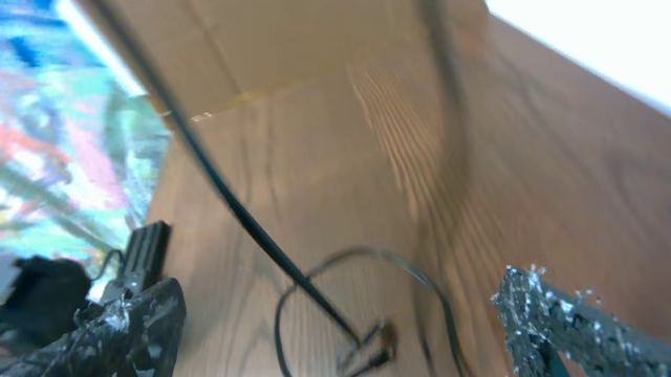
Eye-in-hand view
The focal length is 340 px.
**Distance from camera to the spot at (174, 30) minus distance to the spot at (200, 237): what is it, in mm?**
169 millimetres

**Check whether the distance from the camera to the spot at (287, 261) is below 1000 millimetres. True or false?**
true

**How far does the spot at (174, 30) sit from the spot at (176, 30), in mm?**
4 millimetres

**Let me know the depth of the spot at (208, 199). [mm]**
608 millimetres

